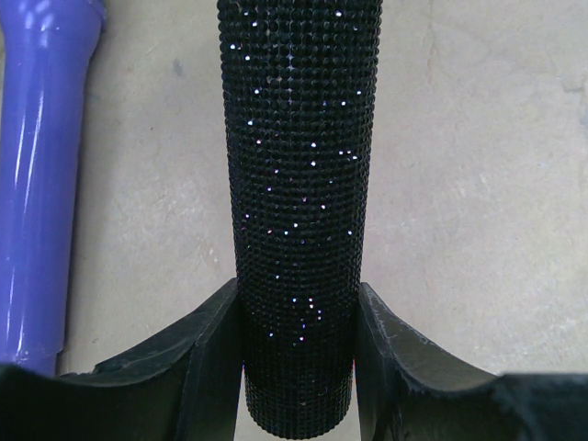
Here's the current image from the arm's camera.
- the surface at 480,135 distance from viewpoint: 21.7cm
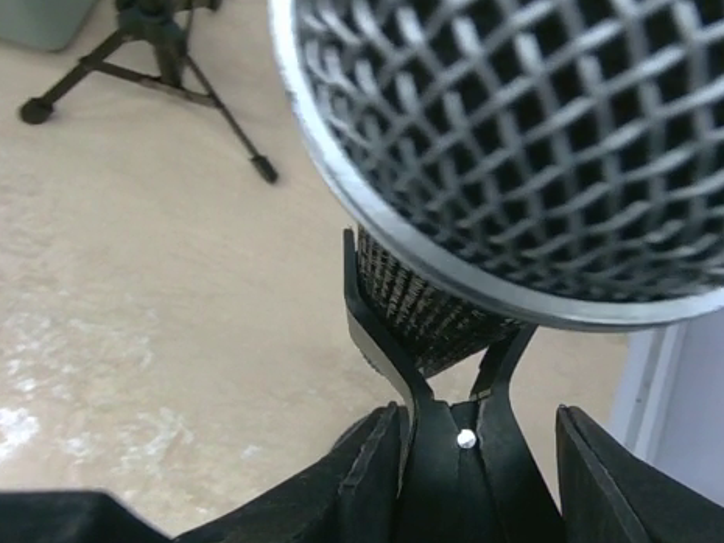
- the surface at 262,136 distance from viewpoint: 52.2cm
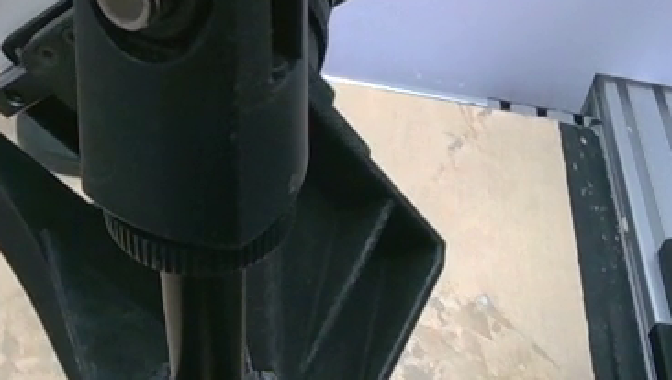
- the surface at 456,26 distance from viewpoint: 66.8cm
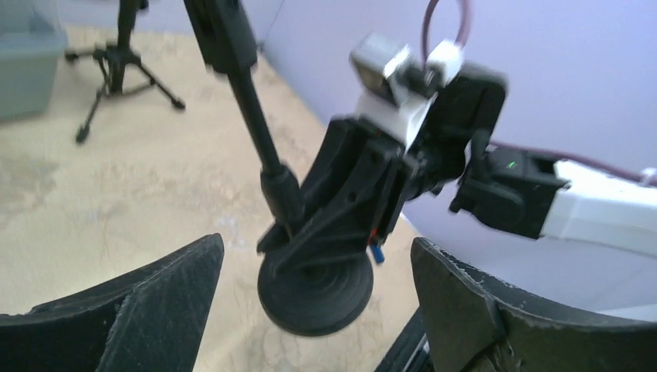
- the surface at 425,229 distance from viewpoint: 75.3cm
